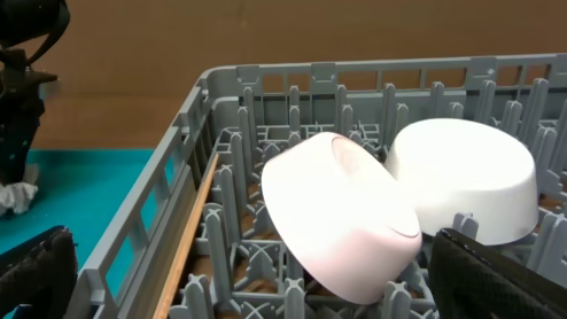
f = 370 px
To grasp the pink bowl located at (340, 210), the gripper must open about 10.1 cm.
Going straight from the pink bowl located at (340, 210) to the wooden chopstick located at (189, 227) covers 16.1 cm.
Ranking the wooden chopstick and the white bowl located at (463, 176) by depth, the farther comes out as the wooden chopstick.
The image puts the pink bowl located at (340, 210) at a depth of 21.0 cm.
